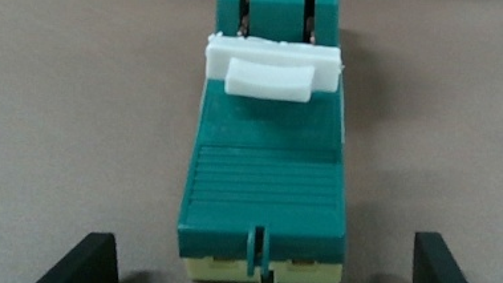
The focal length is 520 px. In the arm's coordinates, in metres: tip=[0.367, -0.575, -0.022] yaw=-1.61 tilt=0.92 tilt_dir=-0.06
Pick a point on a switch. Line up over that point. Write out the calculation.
Switch: pixel (264, 194)
Going straight down, the gripper lands at: (265, 262)
Gap right in the image ≈ 0.001 m
Gap up in the image ≈ -0.001 m
Image right, in the arm's axes = (cos(yaw), sin(yaw)) = (cos(-1.61), sin(-1.61)) = (-0.039, -0.999)
Image up, in the arm's axes = (-sin(yaw), cos(yaw)) = (0.999, -0.039)
Move = gap right × image right + gap up × image up = 0.001 × (-0.039, -0.999) + (-0.001) × (0.999, -0.039) = (-0.001, -0.001) m
Goal = tip + move = (0.367, -0.575) + (-0.001, -0.001) = (0.366, -0.576) m
Length of the move = √((-0.001)² + (-0.001)²) = 0.001 m
Lined up before the move (within 0.02 m)? 0.001 < 0.02, so yes
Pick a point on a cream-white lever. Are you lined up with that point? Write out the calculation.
Cream-white lever: pixel (271, 68)
Going straight down, the gripper lands at: (265, 262)
Gap right in the image ≈ 0.002 m
Gap up in the image ≈ 0.024 m
Image right, in the arm's axes = (cos(yaw), sin(yaw)) = (cos(-1.61), sin(-1.61)) = (-0.039, -0.999)
Image up, in the arm's axes = (-sin(yaw), cos(yaw)) = (0.999, -0.039)
Move = gap right × image right + gap up × image up = 0.002 × (-0.039, -0.999) + 0.024 × (0.999, -0.039) = (0.024, -0.003) m
Goal = tip + move = (0.367, -0.575) + (0.024, -0.003) = (0.391, -0.578) m
Length of the move = √(0.024² + (-0.003)²) = 0.024 m
Lined up (within 0.02 m)? 0.024 ≥ 0.02, so no
